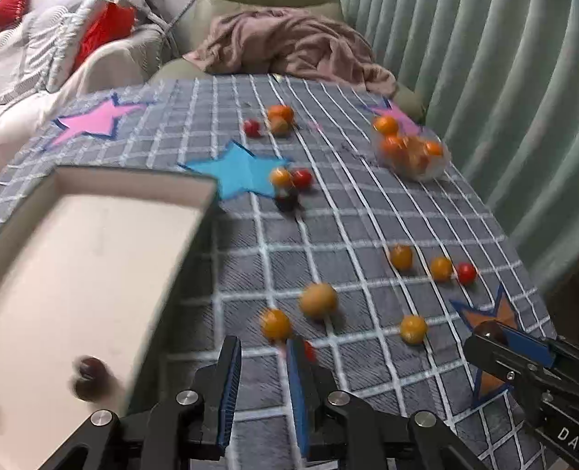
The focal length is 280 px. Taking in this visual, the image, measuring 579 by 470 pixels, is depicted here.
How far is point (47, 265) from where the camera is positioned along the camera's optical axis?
18.3cm

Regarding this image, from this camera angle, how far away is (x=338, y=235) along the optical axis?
0.859 ft

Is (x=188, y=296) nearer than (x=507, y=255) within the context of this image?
Yes

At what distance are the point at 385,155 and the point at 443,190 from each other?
10.4 cm

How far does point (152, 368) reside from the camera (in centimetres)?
14.0

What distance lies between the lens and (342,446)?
5.8 cm

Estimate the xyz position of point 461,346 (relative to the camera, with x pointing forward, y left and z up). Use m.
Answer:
(0.200, -0.153, -0.090)

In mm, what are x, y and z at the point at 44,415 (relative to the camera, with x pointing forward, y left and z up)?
(105, 163, -115)

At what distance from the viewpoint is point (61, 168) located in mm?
232

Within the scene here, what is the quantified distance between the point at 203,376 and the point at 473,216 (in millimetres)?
396

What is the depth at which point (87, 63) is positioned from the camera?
0.635 m

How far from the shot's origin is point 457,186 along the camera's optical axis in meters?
0.385

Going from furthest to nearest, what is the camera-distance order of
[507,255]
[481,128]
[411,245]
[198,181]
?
[481,128]
[507,255]
[411,245]
[198,181]

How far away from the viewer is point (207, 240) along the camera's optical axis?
23.3 centimetres

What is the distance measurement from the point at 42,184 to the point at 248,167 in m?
0.239

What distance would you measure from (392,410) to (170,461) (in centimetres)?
16.6

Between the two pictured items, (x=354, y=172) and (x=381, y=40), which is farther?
(x=381, y=40)

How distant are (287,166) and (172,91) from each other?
343 millimetres

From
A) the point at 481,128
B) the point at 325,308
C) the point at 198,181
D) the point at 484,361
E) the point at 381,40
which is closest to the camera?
the point at 484,361

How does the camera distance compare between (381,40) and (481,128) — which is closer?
(481,128)

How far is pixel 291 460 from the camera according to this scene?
0.129m

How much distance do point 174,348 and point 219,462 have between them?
0.081m

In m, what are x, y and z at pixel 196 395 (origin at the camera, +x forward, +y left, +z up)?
(0.069, 0.026, -0.046)
